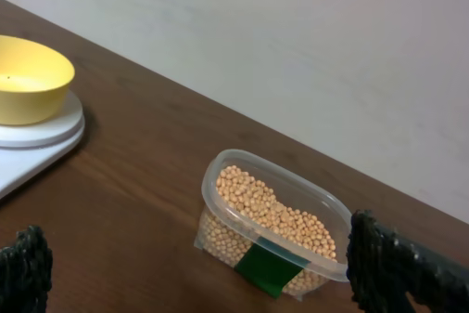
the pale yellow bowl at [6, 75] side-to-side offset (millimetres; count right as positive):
-210
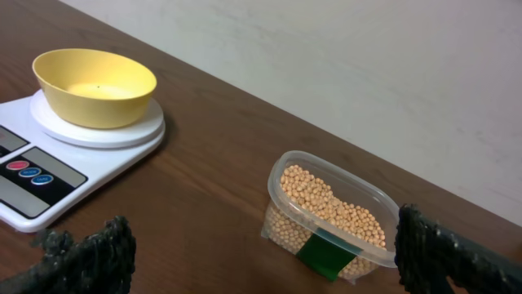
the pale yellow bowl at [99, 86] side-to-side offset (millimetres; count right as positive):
-209
